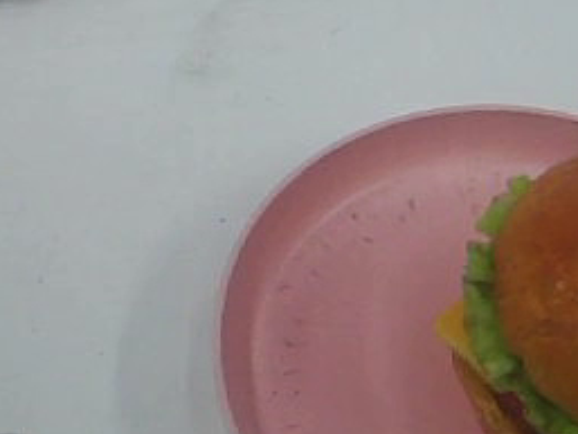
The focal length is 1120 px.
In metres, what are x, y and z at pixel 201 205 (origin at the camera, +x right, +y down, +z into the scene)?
(-0.035, -0.005, 0.454)

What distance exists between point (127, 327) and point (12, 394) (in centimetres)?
4.6

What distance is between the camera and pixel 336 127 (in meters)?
0.48

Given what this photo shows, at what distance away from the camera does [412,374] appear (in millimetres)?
396

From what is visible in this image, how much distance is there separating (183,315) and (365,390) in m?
0.07

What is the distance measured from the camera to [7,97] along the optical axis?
49.5 centimetres

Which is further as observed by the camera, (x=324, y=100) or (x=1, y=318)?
(x=324, y=100)

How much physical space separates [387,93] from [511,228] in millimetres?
158

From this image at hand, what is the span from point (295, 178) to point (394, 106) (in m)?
0.09

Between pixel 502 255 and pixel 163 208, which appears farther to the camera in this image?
pixel 163 208

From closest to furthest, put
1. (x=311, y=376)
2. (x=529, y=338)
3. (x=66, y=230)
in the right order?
(x=529, y=338) → (x=311, y=376) → (x=66, y=230)

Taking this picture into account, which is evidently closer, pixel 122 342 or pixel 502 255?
pixel 502 255

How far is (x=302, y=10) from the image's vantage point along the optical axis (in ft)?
1.73

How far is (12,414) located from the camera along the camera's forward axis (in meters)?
0.40

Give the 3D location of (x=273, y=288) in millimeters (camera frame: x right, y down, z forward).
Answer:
(-6, 27, 414)

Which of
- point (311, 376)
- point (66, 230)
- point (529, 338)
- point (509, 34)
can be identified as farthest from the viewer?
point (509, 34)

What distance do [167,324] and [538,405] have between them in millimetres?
149

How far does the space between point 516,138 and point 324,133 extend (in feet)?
0.27

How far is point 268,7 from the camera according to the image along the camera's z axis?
1.739 ft

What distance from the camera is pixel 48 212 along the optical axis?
454 mm

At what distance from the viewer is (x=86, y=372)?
1.333ft

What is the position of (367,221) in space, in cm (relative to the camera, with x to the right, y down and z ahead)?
(3.1, 0.2, 43.4)

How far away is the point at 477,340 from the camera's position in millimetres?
346
